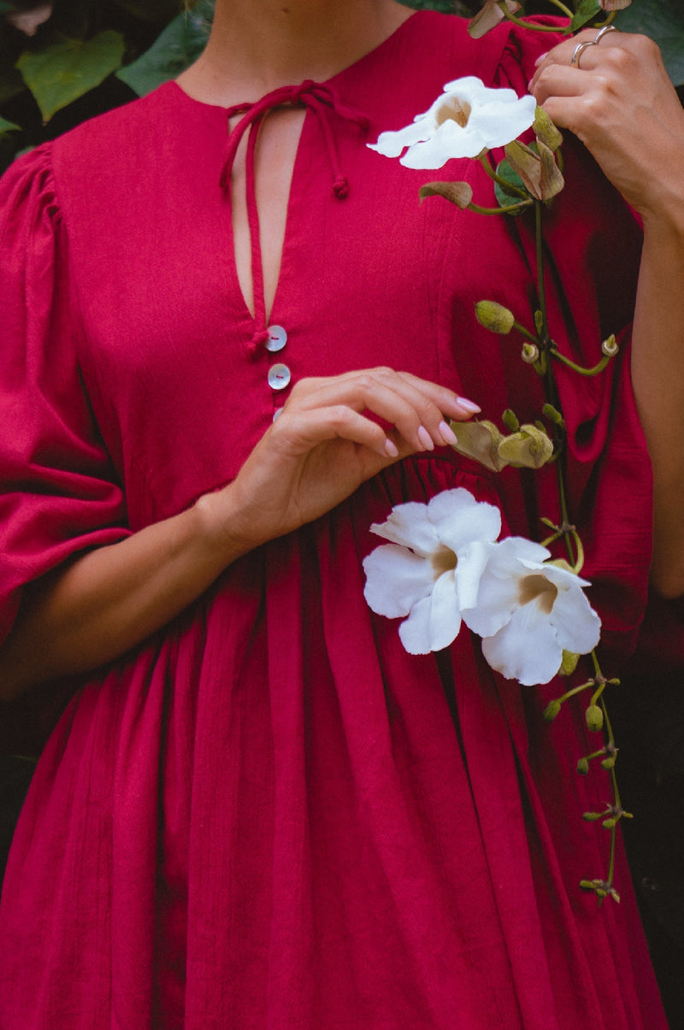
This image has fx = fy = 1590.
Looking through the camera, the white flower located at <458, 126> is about 86.5 centimeters away.
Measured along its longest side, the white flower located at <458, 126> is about 9.0 centimeters.
